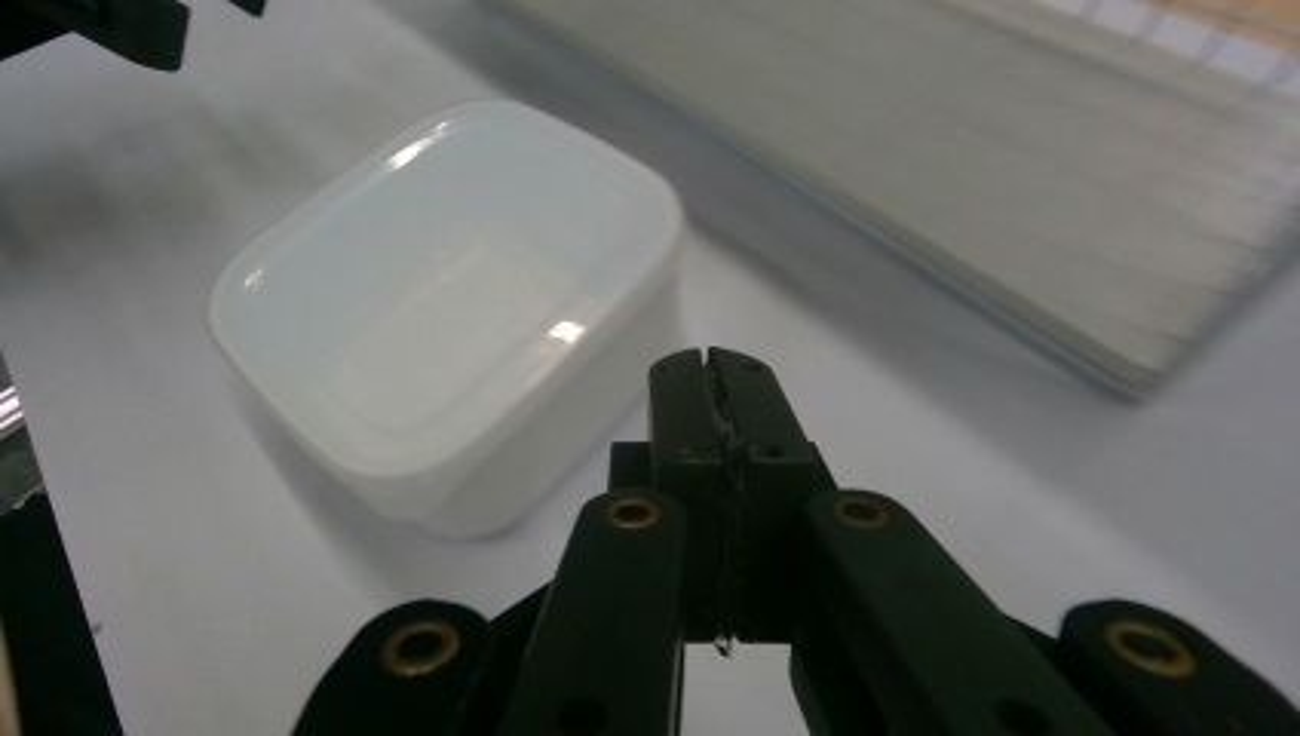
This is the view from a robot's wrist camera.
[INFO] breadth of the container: 0.123 meters
